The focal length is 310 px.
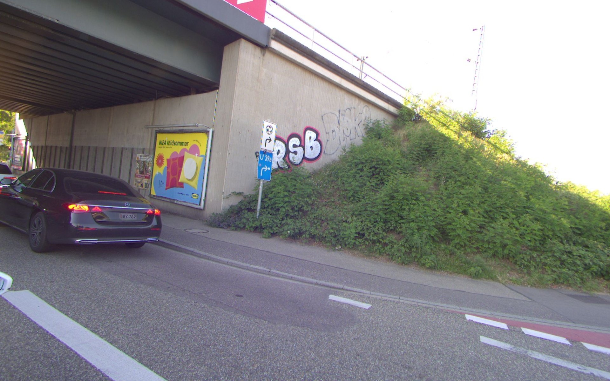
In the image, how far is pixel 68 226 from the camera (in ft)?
16.4

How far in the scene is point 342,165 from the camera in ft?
41.0

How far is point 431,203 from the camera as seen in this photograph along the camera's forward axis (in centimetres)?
871

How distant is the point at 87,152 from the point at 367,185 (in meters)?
16.4

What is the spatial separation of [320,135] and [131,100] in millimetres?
10352

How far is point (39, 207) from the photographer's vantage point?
5261 mm

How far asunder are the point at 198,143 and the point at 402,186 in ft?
23.8

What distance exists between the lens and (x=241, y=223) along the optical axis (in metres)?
9.69

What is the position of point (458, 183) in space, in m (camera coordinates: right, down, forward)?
(4.73, -0.45, 9.72)

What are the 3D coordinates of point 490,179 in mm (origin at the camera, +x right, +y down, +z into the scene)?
(5883, -607, 10030)

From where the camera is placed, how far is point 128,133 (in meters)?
15.0

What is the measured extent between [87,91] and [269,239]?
13.5 metres

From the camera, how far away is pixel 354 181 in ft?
37.7

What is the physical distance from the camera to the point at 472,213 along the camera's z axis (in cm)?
815

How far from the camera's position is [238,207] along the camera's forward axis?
10.6m

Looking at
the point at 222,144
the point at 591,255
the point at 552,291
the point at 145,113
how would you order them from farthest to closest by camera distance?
the point at 145,113, the point at 222,144, the point at 591,255, the point at 552,291

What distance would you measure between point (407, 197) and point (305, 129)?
18.3 feet

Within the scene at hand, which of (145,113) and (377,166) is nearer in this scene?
(377,166)

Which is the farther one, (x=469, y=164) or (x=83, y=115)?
(x=83, y=115)

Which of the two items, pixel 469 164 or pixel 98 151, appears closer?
pixel 469 164

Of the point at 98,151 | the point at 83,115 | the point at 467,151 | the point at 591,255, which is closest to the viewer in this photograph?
the point at 591,255

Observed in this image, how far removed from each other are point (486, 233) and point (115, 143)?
54.5 feet

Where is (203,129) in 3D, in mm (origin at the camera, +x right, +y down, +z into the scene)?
(-3725, -2439, 11374)
